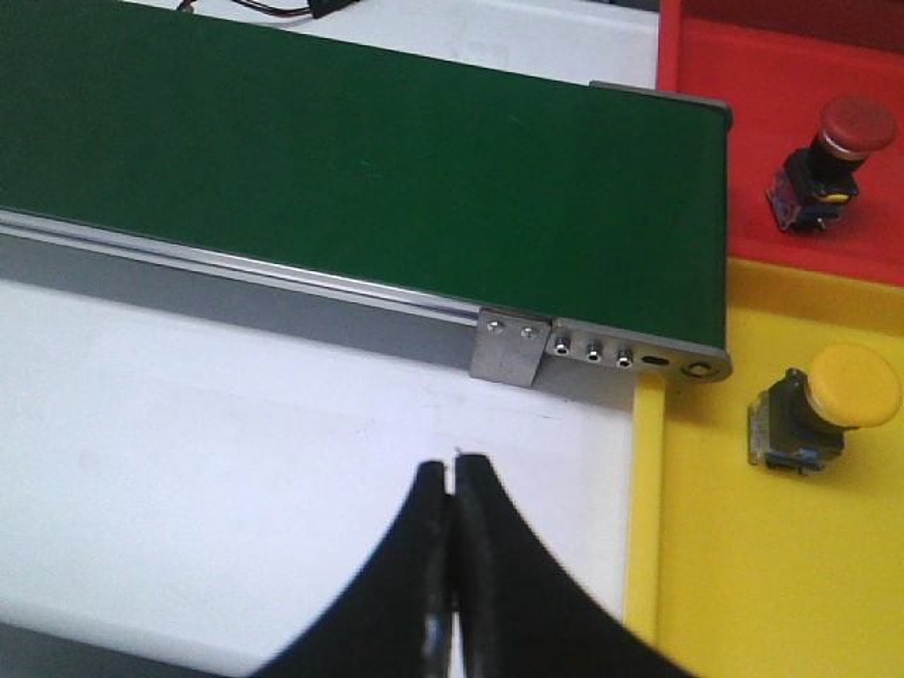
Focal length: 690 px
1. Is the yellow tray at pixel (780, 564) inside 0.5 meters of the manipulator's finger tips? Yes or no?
yes
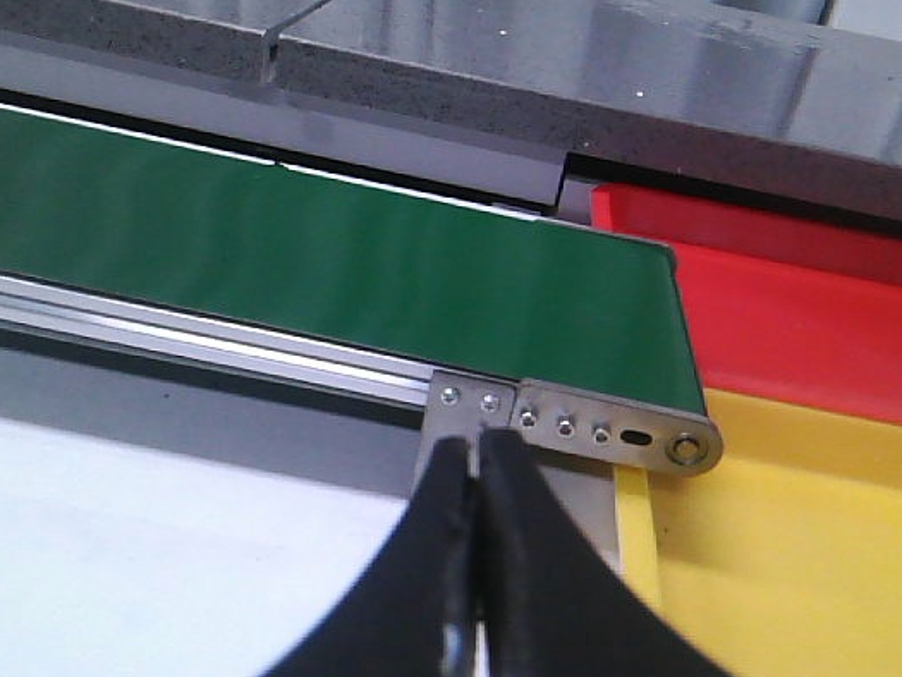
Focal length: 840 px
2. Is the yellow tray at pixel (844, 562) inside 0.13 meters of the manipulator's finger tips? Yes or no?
no
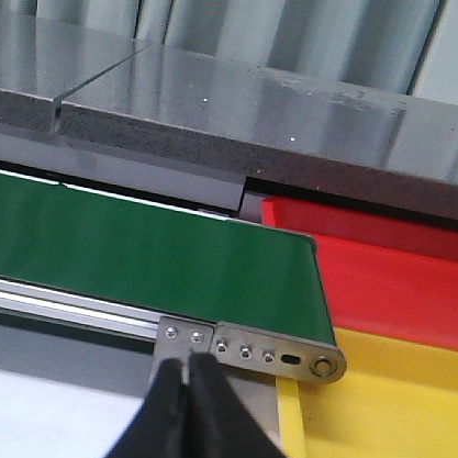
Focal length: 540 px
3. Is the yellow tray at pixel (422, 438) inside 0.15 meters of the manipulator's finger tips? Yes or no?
no
